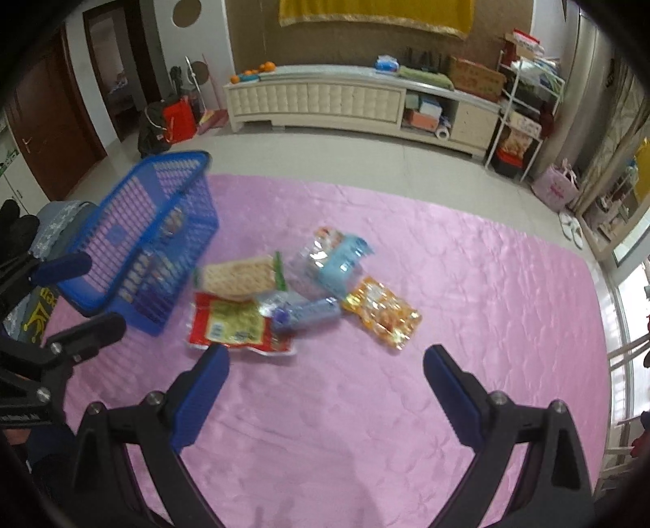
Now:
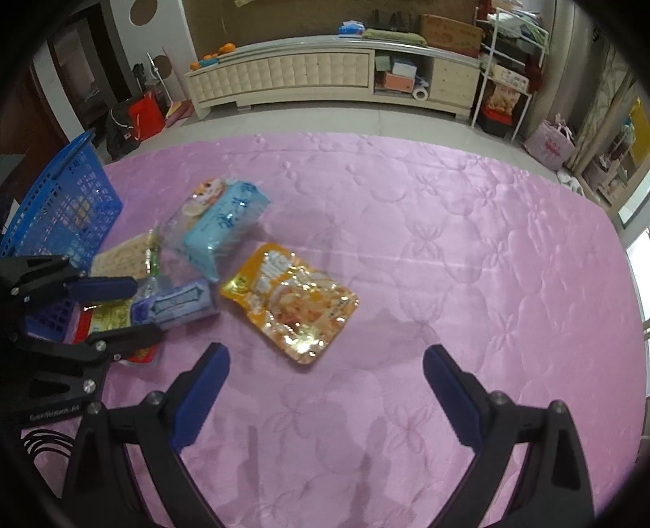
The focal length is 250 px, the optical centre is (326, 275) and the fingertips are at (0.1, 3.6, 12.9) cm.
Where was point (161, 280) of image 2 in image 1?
[289, 294]
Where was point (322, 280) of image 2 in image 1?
[402, 304]
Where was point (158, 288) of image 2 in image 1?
[287, 299]
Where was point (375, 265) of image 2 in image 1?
[429, 296]
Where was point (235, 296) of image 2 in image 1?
[353, 309]
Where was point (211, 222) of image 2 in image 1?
[340, 262]
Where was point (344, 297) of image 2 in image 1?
[414, 314]
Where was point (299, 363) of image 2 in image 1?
[392, 350]
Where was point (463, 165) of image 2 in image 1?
[481, 230]
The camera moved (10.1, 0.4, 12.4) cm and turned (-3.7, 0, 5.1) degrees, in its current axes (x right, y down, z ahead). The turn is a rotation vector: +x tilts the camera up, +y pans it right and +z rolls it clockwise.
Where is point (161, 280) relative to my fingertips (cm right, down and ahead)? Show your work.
In image 1: (289, 294)
Lens distortion: too large to triangulate
Depth ~ 18.2 cm
Right of the camera ~ -14.4 cm
Down from the camera ~ 0.4 cm
Offset = (right, down, depth) - fingertips = (-14.4, 0.4, 18.2) - (0.1, 3.6, 12.9) = (-14.5, -3.2, 5.3) cm
Between the fingers? no
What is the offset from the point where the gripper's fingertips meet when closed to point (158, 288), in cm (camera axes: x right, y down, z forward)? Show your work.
In image 1: (287, 299)
Lens distortion: too large to triangulate
Depth ~ 17.8 cm
Right of the camera ~ -14.5 cm
Down from the camera ~ 1.1 cm
Offset = (right, down, depth) - fingertips = (-14.5, 1.1, 17.8) - (0.1, 3.6, 12.9) = (-14.6, -2.5, 4.9) cm
Between the fingers? no
